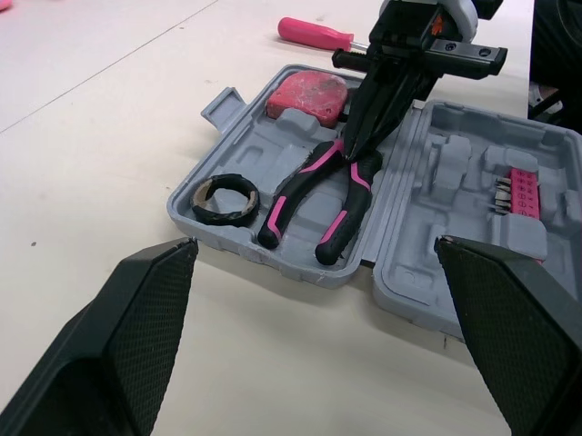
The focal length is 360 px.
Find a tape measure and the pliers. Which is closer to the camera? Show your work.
Tape measure: pixel (308, 95), depth: about 29.1 cm
Pliers: pixel (347, 203), depth: about 21.5 cm
Comparison: 21.5 < 29.1
Answer: pliers
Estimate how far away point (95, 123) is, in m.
0.302
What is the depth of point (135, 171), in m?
0.265
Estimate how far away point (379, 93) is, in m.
0.230
